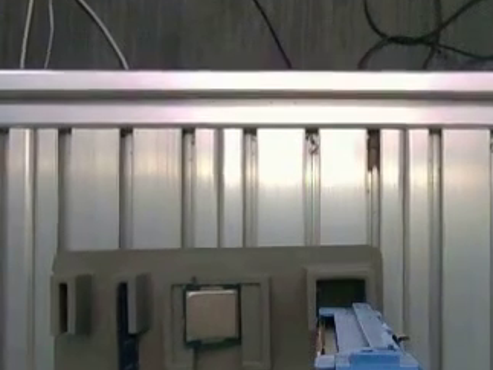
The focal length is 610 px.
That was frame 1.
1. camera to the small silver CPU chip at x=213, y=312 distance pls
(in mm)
374 millimetres
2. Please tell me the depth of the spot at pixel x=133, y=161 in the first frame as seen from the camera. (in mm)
409 millimetres
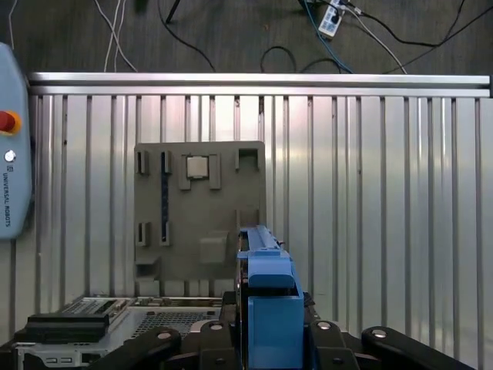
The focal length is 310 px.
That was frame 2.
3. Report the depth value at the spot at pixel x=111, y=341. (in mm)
332 millimetres
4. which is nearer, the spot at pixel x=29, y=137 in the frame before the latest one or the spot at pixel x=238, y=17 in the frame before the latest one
the spot at pixel x=29, y=137 in the frame before the latest one
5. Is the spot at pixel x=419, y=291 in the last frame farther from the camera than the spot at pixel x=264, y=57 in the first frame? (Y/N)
N
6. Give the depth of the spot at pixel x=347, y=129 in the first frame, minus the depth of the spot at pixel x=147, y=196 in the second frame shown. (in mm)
-91 millimetres
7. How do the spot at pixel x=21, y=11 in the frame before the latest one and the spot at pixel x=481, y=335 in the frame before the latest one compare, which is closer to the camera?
the spot at pixel x=481, y=335 in the frame before the latest one
